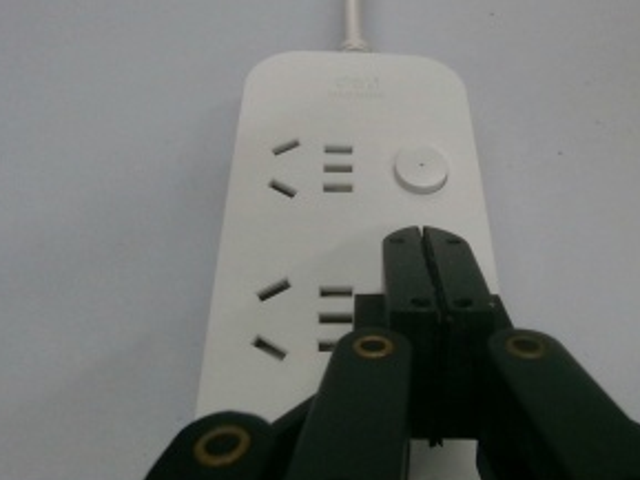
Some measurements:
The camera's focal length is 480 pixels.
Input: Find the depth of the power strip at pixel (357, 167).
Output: 13 centimetres
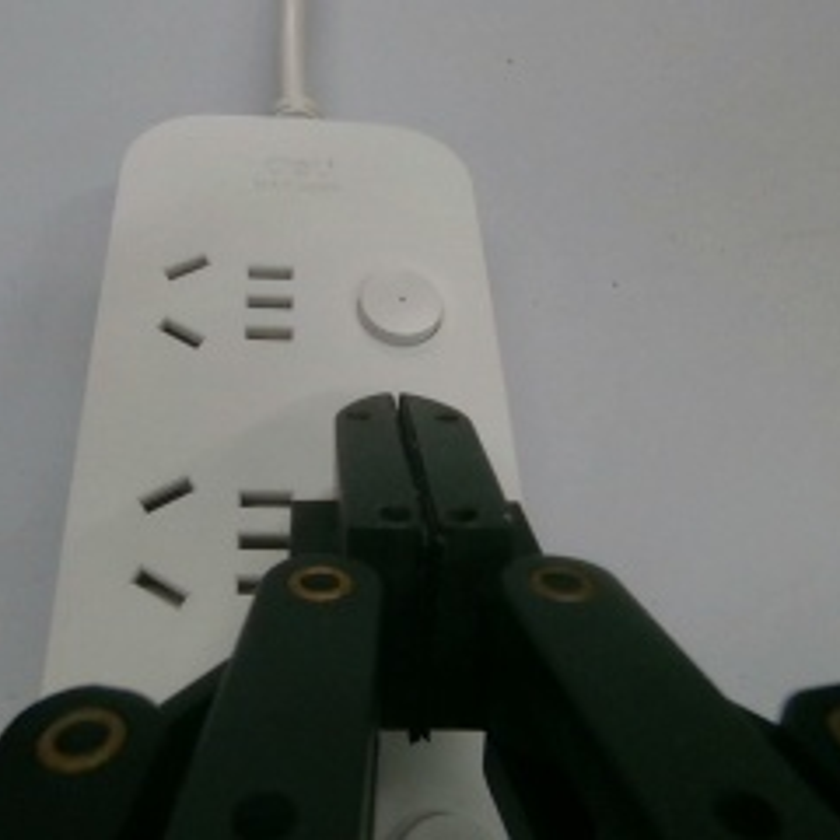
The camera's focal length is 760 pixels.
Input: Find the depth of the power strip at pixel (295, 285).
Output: 13 centimetres
